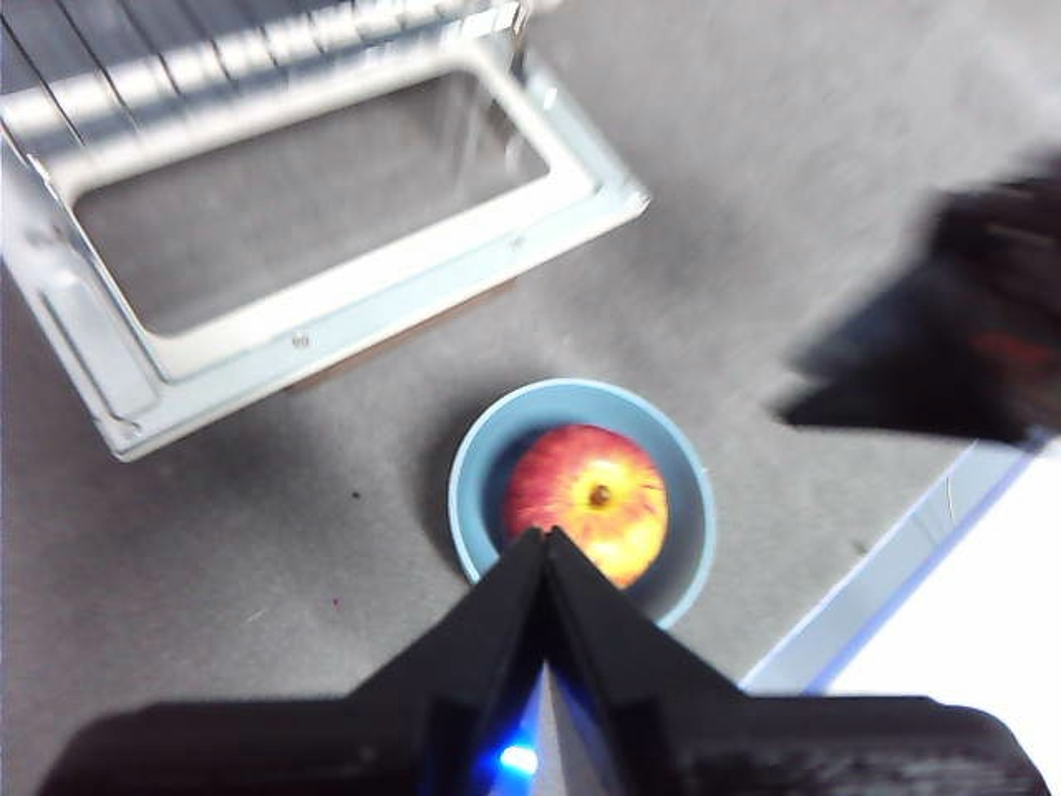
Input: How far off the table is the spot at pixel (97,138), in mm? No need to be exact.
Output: Relative to the table, the height of the spot at pixel (97,138) is 39 mm.
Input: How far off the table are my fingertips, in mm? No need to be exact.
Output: The fingertips are 237 mm off the table.
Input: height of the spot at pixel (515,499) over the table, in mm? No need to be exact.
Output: The spot at pixel (515,499) is 51 mm above the table.
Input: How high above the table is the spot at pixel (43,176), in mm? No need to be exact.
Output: Relative to the table, the height of the spot at pixel (43,176) is 43 mm.
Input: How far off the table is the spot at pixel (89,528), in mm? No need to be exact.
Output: Relative to the table, the height of the spot at pixel (89,528) is 0 mm.
